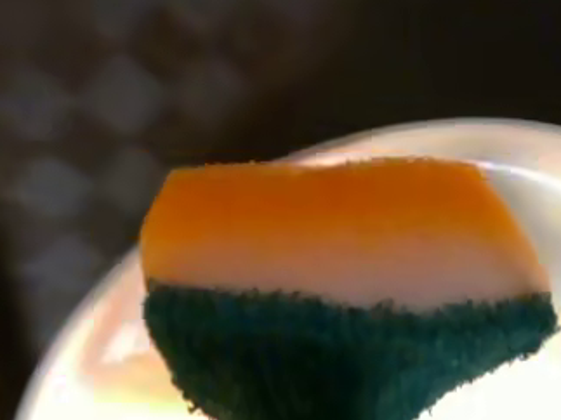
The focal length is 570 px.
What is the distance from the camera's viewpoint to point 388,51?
11.8 cm

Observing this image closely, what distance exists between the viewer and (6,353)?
0.13 metres

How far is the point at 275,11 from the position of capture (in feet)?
0.37

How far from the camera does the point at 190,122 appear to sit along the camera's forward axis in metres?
0.12

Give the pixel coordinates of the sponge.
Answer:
(343, 304)

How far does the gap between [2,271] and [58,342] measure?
20 millimetres

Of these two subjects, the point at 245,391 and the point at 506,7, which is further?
the point at 506,7

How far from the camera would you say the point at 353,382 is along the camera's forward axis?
6.3 cm

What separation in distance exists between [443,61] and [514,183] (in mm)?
34

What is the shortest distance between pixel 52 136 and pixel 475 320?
9.2cm

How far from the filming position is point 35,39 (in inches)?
4.40

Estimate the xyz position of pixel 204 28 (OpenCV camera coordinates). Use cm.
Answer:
(-1.5, -3.5, 11.4)

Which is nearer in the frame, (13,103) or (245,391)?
(245,391)

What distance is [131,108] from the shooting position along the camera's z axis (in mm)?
118

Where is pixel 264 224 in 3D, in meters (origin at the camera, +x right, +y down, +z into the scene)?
(-0.002, 0.002, 0.069)

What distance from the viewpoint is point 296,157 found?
123 mm
